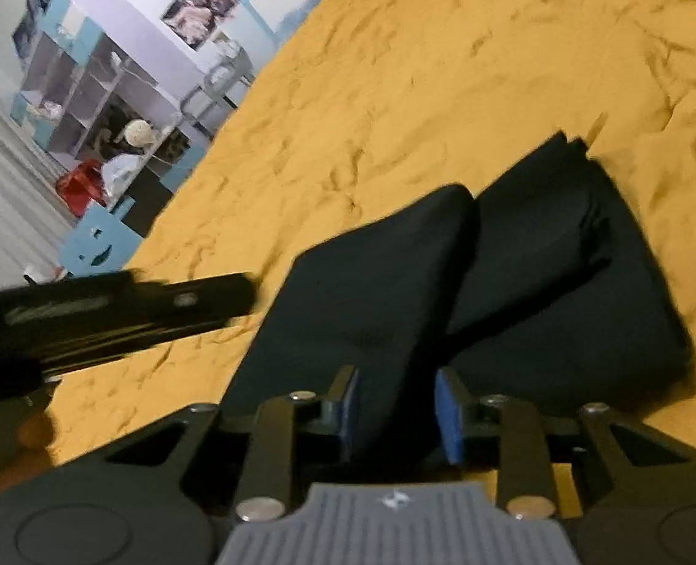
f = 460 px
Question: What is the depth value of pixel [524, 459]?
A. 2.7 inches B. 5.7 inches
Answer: A. 2.7 inches

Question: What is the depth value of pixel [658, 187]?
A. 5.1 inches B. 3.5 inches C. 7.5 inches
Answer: C. 7.5 inches

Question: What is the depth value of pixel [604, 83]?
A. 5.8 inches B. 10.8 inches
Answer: B. 10.8 inches

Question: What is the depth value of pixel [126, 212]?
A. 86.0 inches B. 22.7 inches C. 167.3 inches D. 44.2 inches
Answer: A. 86.0 inches

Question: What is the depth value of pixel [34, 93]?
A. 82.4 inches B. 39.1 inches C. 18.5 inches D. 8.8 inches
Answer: A. 82.4 inches

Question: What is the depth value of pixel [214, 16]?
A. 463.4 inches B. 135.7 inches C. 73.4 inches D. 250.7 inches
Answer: C. 73.4 inches

